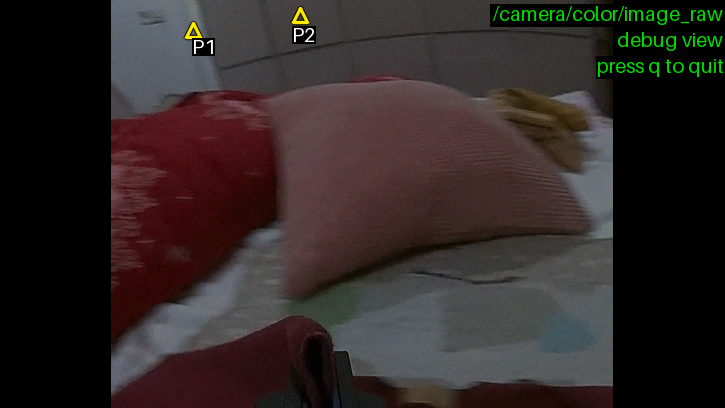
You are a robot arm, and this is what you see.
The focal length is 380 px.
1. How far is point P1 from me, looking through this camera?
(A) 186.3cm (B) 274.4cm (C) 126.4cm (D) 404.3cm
(A) 186.3cm
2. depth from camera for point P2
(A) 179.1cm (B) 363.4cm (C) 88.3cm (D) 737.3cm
(A) 179.1cm
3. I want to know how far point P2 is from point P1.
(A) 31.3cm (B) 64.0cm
(B) 64.0cm
